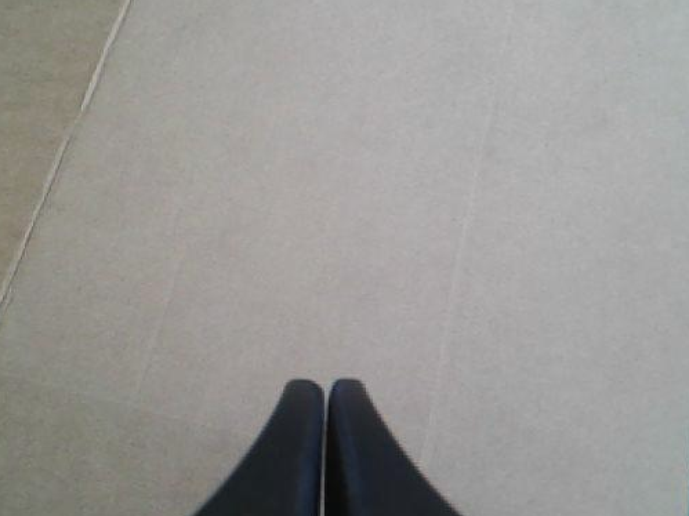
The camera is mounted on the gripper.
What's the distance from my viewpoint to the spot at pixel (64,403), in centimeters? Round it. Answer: approx. 28 centimeters
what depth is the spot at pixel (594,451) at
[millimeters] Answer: approx. 275 millimeters
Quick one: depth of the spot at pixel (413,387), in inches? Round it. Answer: approx. 11 inches
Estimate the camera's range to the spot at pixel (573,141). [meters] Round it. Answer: approx. 0.32 meters
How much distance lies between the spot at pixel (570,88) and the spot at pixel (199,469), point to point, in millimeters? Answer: approx. 237 millimeters
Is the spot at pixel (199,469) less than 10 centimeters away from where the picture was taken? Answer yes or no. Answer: no
